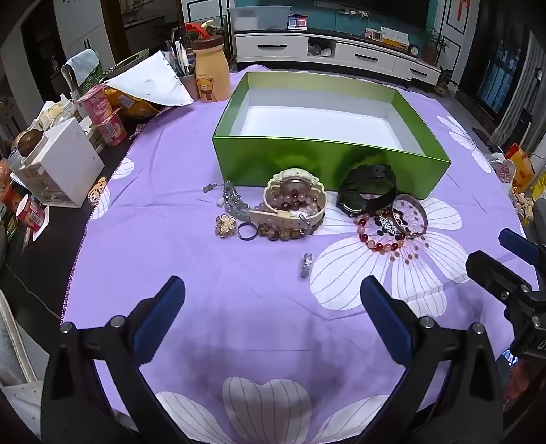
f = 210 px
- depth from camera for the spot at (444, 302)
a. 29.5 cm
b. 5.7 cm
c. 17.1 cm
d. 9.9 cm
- c. 17.1 cm
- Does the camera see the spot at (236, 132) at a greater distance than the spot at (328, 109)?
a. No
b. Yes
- a. No
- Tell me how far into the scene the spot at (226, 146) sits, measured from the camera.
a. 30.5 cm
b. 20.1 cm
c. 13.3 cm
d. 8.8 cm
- b. 20.1 cm
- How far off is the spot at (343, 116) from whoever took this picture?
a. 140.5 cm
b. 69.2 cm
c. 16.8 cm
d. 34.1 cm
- d. 34.1 cm
